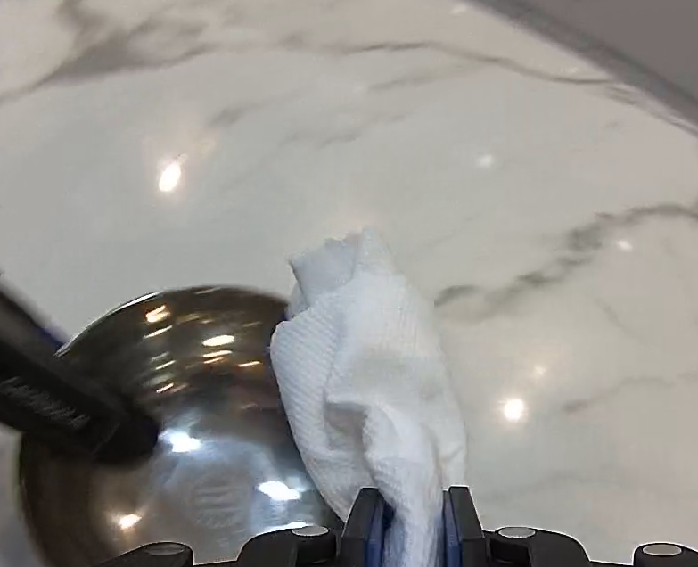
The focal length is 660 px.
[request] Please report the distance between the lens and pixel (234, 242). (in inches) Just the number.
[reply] 14.0
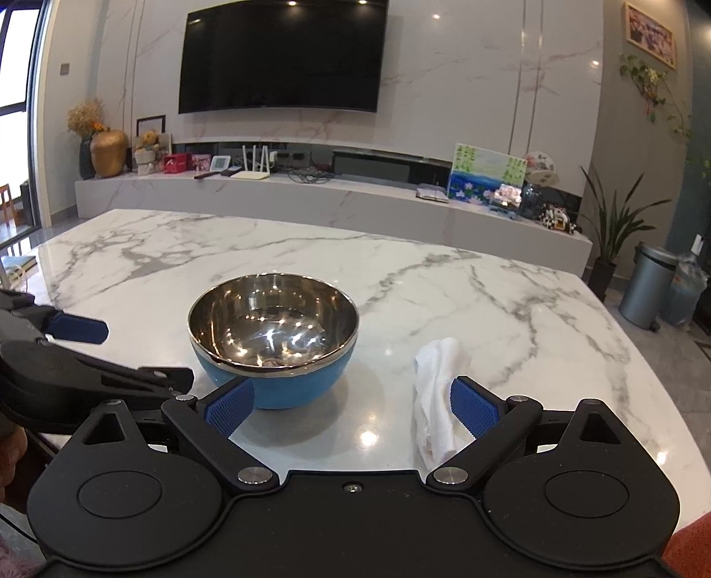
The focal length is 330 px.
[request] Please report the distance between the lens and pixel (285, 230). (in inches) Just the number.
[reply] 24.1
